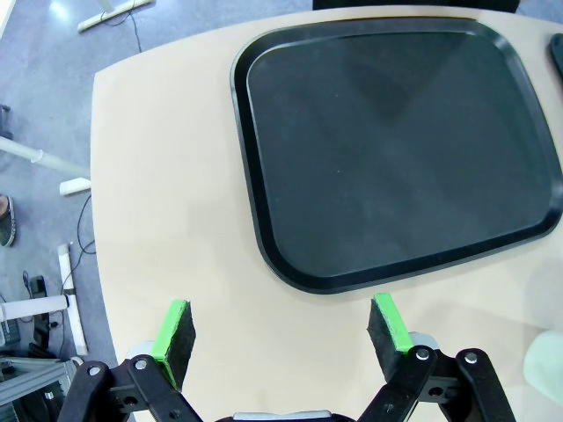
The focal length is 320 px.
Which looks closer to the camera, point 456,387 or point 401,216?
point 456,387

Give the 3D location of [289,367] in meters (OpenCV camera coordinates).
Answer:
(0.008, 0.139, 0.276)

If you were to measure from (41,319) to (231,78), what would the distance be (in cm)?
150.0

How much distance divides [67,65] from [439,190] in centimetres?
189.8

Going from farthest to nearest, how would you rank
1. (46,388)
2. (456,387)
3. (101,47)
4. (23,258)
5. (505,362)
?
(101,47), (23,258), (46,388), (505,362), (456,387)

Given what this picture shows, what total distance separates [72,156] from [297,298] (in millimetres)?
1449

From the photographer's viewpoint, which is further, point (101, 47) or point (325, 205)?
point (101, 47)

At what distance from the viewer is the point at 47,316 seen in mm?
1153

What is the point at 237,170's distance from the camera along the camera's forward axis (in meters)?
0.299

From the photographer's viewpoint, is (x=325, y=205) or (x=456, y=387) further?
(x=325, y=205)

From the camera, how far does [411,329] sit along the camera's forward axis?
271 mm

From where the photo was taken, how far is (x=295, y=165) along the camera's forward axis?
290mm

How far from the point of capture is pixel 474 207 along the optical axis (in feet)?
0.900

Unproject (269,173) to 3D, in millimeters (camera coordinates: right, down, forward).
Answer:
(-11, -41, 291)

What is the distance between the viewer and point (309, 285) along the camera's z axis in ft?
0.887

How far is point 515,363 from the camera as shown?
0.837 feet

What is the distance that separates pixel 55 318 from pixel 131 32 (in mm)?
1466

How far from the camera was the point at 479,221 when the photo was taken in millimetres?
273

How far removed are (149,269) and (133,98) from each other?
0.628 feet

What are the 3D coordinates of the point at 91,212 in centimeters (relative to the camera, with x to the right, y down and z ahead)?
(-81.6, -2.4, 120.0)

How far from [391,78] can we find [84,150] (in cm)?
141.5

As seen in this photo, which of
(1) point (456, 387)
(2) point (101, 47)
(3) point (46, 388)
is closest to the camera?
(1) point (456, 387)

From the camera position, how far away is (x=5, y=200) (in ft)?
3.897
